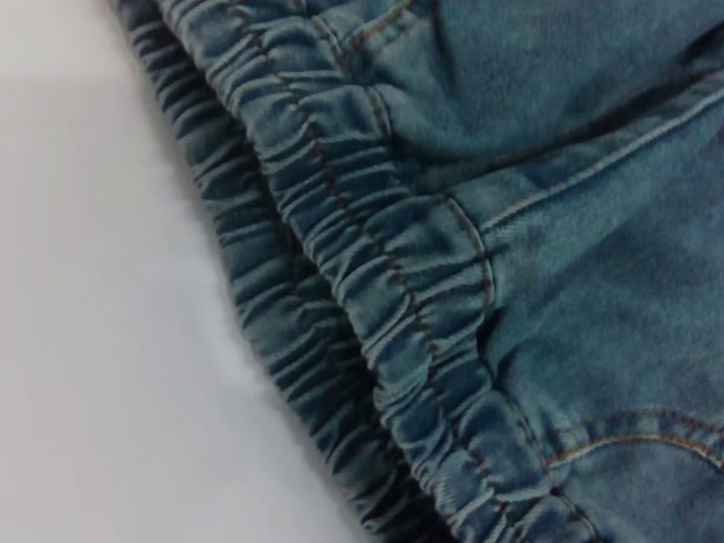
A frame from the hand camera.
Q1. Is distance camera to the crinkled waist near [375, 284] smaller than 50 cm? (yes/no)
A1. yes

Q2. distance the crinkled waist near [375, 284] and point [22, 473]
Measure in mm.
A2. 105 mm

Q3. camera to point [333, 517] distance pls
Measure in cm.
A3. 20.3 cm

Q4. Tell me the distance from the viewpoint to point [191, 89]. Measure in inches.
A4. 8.2 in

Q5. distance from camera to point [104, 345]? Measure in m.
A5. 0.193 m

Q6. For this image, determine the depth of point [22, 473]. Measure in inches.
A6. 7.1 in

